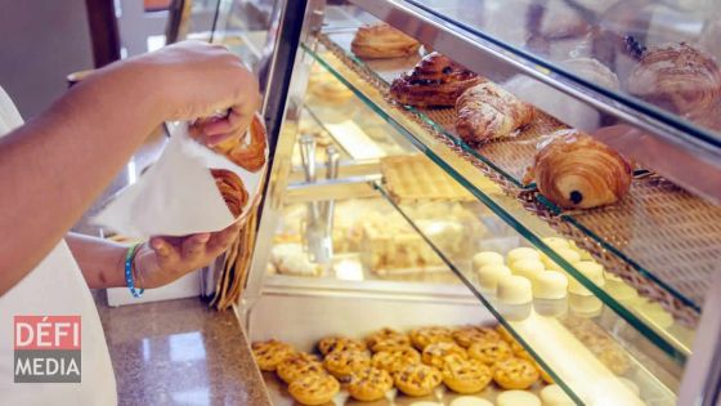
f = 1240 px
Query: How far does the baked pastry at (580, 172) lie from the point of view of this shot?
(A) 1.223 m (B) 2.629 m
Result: A
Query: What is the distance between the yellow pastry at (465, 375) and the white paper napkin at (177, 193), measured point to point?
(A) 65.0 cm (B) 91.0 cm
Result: A
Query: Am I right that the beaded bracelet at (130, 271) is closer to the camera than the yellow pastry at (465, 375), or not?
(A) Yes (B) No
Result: A
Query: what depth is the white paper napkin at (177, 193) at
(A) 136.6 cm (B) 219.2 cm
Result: A
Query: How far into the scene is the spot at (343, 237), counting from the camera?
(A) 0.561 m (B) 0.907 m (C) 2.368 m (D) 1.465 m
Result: C
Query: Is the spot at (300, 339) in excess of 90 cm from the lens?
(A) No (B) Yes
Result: B
